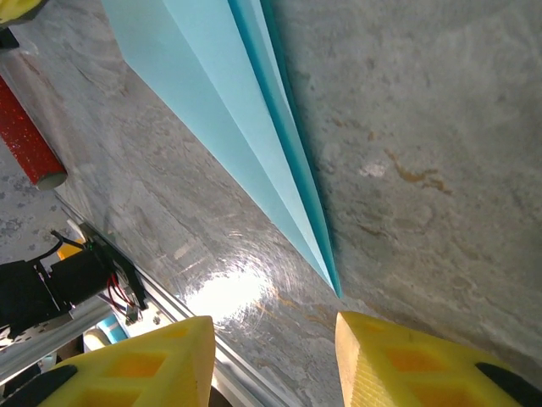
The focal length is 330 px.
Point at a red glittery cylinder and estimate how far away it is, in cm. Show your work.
Location: (46, 173)
Edge pixels: (8, 145), (35, 127)
Size in pixels = sqrt((35 - 8)**2 + (145 - 127)**2) = 32 px
Physical size ~ 3.9 cm
Distance from the camera = focal length * physical size / size in pixels = 330 * 3.9 / 32 = 40.2 cm
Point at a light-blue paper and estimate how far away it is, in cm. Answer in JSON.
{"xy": [206, 54], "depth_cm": 10.6}
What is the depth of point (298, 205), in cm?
10.4
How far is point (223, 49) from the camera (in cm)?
9.9
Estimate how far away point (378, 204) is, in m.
0.082
